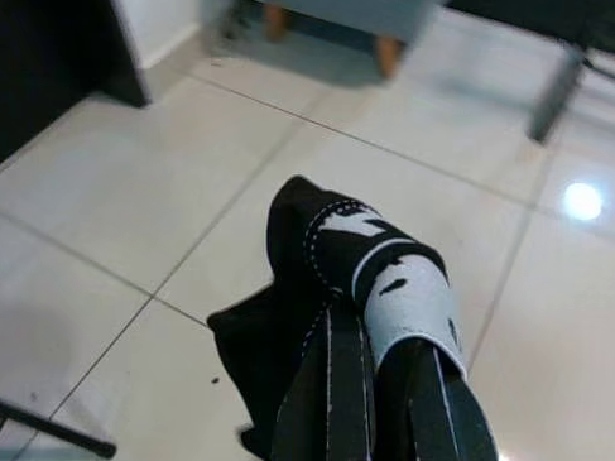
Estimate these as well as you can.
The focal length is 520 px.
sensor-to-spot at <9, 322> distance	91.9 centimeters.
sensor-to-spot at <527, 192> distance	108.6 centimeters.
sensor-to-spot at <557, 177> distance	111.3 centimeters.
sensor-to-spot at <239, 214> distance	104.9 centimeters.
sensor-to-spot at <67, 316> distance	92.5 centimeters.
